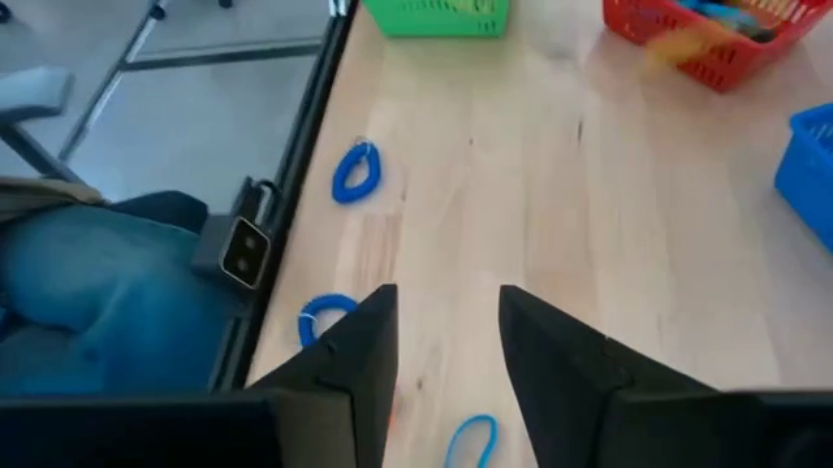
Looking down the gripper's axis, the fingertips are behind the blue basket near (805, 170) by 15.3cm.
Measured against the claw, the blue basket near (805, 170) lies right.
